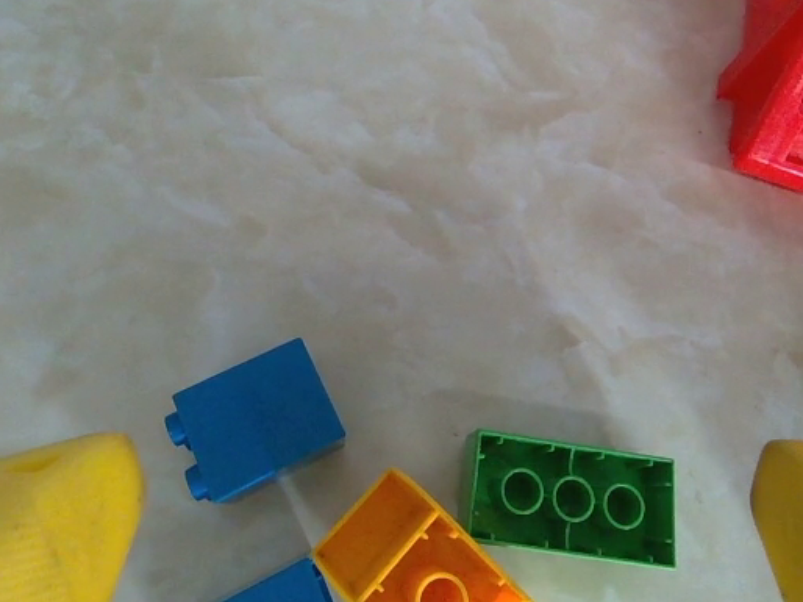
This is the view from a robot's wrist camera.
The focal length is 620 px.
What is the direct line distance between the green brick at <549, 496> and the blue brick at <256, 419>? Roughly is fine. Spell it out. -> Nine centimetres
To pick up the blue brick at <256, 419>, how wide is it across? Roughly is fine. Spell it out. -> Four centimetres
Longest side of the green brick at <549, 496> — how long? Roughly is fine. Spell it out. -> Six centimetres
